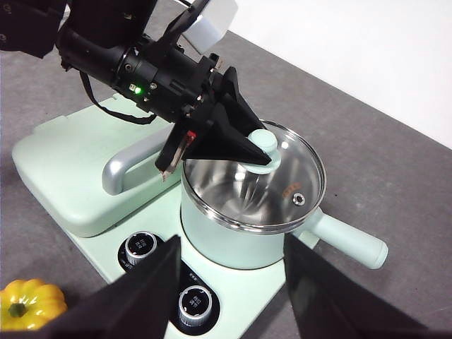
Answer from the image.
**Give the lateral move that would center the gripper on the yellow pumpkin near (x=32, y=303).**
Something like 19.7 centimeters left.

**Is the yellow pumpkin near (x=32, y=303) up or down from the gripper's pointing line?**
It's down in the gripper's frame.

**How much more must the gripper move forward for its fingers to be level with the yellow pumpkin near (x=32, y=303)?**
Around 14.0 centimeters forward.

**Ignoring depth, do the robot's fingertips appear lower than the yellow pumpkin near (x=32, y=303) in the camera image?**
No.

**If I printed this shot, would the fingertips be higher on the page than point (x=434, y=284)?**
Yes.

